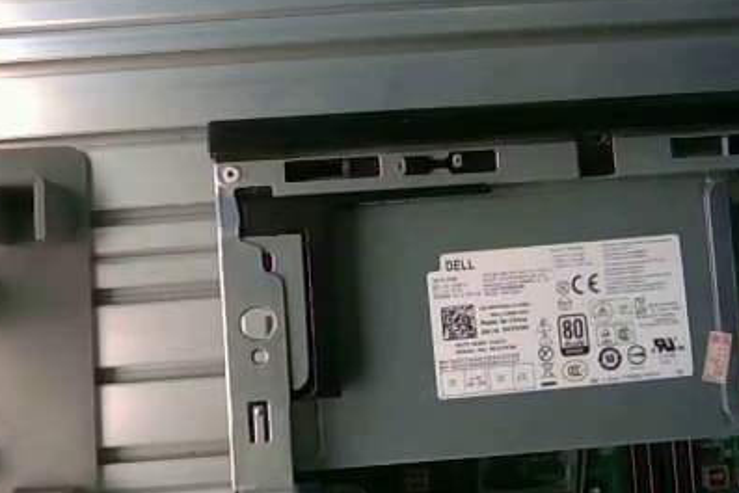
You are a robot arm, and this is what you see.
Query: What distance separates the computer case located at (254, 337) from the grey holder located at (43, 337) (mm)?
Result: 199
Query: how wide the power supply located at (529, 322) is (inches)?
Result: 3.1
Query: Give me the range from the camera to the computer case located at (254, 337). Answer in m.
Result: 0.202
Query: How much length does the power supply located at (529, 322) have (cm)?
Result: 12.1
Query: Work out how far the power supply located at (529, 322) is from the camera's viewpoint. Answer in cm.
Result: 21.7
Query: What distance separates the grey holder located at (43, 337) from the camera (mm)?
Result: 366
